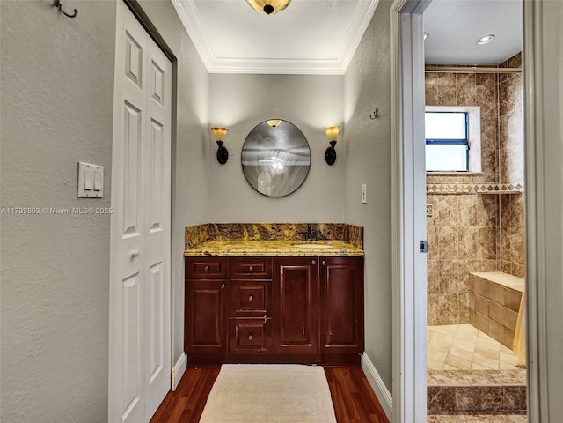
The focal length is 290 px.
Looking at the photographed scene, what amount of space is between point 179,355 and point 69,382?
1.23m

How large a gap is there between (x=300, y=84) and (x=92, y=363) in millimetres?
2723

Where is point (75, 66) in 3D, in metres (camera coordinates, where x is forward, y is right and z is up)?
(0.98, -0.70, 0.49)

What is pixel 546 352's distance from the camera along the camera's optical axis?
69cm

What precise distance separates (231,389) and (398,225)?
1536mm

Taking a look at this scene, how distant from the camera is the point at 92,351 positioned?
1.09 metres

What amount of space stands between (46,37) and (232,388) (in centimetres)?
207

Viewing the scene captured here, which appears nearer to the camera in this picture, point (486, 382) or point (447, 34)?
point (486, 382)

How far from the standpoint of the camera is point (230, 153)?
9.37 feet

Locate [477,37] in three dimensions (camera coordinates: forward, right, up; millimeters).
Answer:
(2486, 1694, 1504)

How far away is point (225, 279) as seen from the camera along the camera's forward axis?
220 centimetres

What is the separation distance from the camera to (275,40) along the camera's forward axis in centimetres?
245

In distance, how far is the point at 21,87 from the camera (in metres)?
0.77

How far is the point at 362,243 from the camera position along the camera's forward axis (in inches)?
88.5

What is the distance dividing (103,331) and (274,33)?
2365mm

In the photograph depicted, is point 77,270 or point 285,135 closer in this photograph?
point 77,270

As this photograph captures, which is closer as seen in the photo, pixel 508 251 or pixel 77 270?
pixel 77 270

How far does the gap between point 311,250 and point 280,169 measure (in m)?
0.99

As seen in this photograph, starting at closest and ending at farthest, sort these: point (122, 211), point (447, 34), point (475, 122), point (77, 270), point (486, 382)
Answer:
point (77, 270) < point (122, 211) < point (486, 382) < point (447, 34) < point (475, 122)

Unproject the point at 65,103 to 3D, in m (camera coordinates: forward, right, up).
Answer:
(0.94, -0.70, 0.35)

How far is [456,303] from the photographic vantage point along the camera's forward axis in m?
2.92

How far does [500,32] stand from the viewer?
2.41 meters

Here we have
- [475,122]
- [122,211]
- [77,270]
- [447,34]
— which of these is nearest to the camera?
[77,270]
